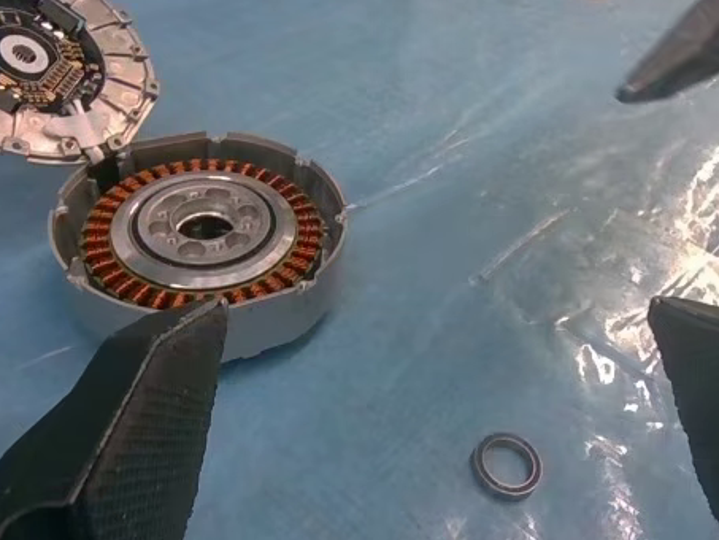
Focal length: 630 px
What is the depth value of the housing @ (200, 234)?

22.1 centimeters

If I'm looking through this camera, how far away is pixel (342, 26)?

42.7 centimeters

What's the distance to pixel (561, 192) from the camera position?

30.9 centimeters

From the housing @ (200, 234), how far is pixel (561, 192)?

18.1 centimeters

